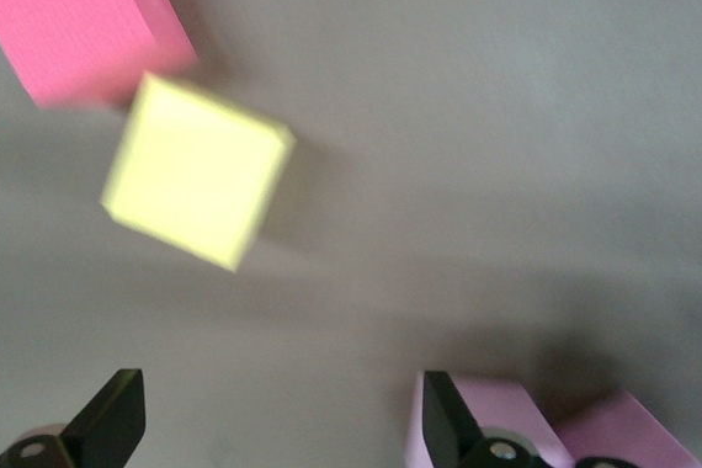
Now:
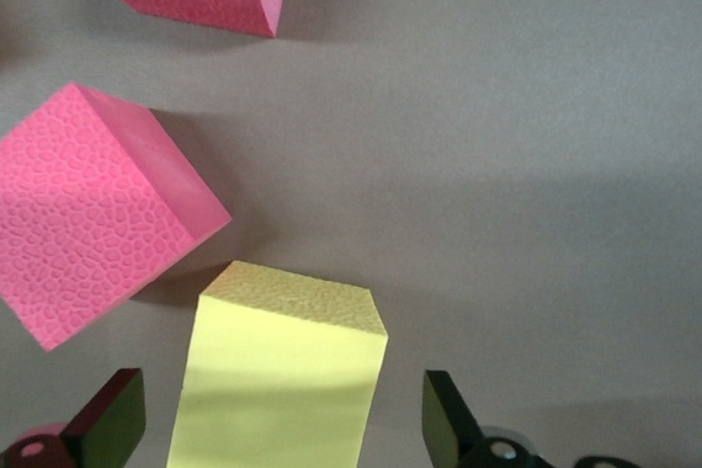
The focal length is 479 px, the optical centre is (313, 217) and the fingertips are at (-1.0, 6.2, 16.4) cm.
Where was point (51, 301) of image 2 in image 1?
[39, 59]
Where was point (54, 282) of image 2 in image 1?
[43, 46]
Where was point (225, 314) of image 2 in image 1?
[167, 97]
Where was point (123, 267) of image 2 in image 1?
[95, 42]
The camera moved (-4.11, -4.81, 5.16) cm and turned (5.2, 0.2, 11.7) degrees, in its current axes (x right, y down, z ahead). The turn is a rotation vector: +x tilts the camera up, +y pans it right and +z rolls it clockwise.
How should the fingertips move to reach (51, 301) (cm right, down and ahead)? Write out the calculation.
Match in image 1: (39, 59)
Lens distortion: small
With the camera's turn undone = (39, 59) rotated by (-5.2, -0.2, -11.7) degrees = (21, 163)
Parallax in y = 163 - 301 = -138 px
Pixels from centre = 163 - 217 = -54 px
Depth = (focal length · move down - pixels from centre · move ahead) / parallax = (479 · (-4.81) - (-54) · 5.16) / (-138) = (-2303.99 - (-278.64)) / (-138) = -2025.35 / (-138) = 14.7 cm
Right of the camera = (x - centre x) · depth / focal length = (51 - 313) · 14.7 / 479 = -8.0 cm
Down from the camera = (y - centre y) · depth / focal length = (301 - 217) · 14.7 / 479 = 2.6 cm
Offset = (right, down, depth) - fingertips = (-8.0, 2.6, 14.7) - (-1.0, 6.2, 16.4) = (-7.0, -3.6, -1.7) cm
Between the fingers? no
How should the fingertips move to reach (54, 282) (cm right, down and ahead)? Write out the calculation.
Match in image 1: (43, 46)
Lens distortion: small
With the camera's turn undone = (43, 46) rotated by (-5.2, -0.2, -11.7) degrees = (23, 150)
Parallax in y = 150 - 282 = -132 px
Pixels from centre = 150 - 217 = -67 px
Depth = (focal length · move down - pixels from centre · move ahead) / parallax = (479 · (-4.81) - (-67) · 5.16) / (-132) = (-2303.99 - (-345.72)) / (-132) = -1958.27 / (-132) = 14.8 cm
Right of the camera = (x - centre x) · depth / focal length = (54 - 313) · 14.8 / 479 = -8.0 cm
Down from the camera = (y - centre y) · depth / focal length = (282 - 217) · 14.8 / 479 = 2.0 cm
Offset = (right, down, depth) - fingertips = (-8.0, 2.0, 14.8) - (-1.0, 6.2, 16.4) = (-7.0, -4.2, -1.6) cm
Between the fingers? no
